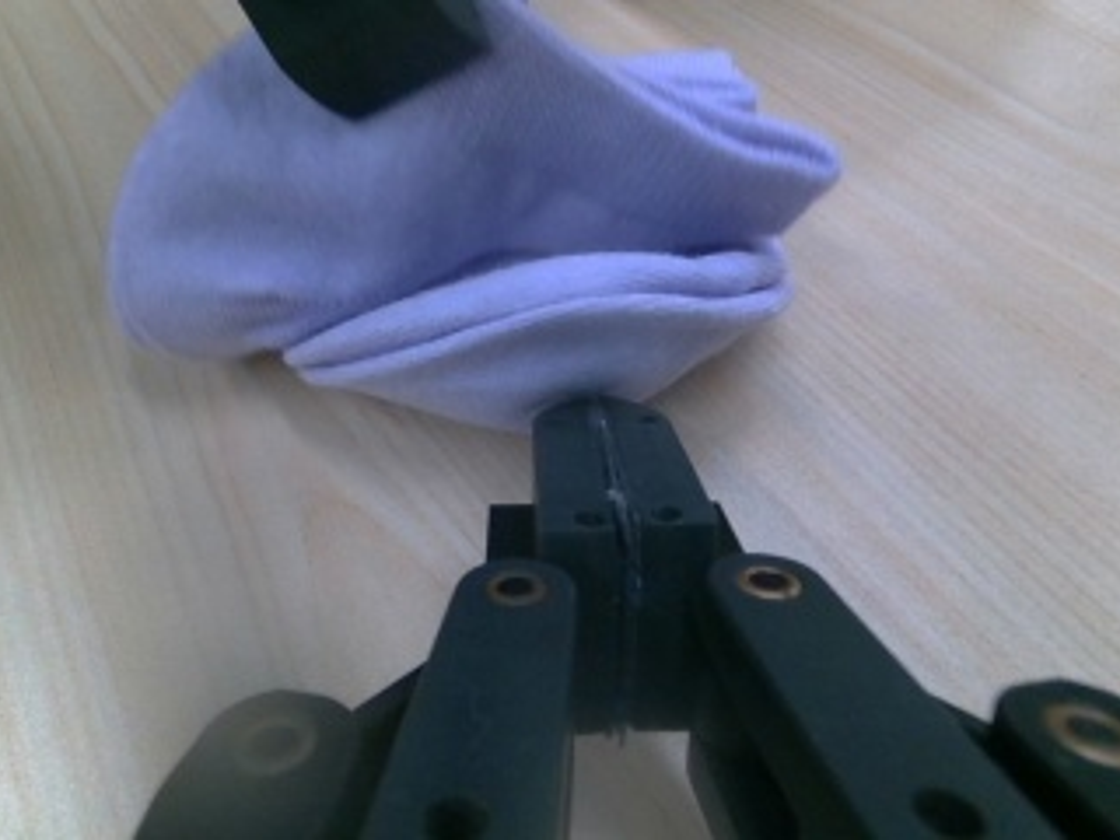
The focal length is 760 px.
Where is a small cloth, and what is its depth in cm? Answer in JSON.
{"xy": [488, 253], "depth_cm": 10.3}
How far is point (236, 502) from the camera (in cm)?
11.9
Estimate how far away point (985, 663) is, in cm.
9.8
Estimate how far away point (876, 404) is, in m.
0.120
